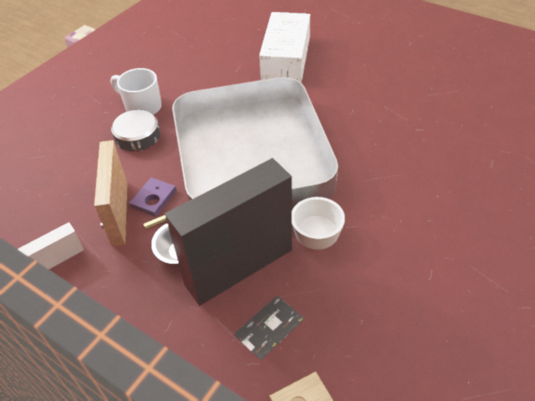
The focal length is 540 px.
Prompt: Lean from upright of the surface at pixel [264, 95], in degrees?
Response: 1°

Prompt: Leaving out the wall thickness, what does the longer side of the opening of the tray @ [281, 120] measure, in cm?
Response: 28.7 cm

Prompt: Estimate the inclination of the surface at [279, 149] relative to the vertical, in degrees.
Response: 90°

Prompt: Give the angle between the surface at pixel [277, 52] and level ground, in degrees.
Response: 2°

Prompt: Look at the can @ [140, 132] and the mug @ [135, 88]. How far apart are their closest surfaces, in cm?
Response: 1.4 cm

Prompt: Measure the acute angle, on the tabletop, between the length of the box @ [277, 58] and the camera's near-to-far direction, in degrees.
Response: 11°

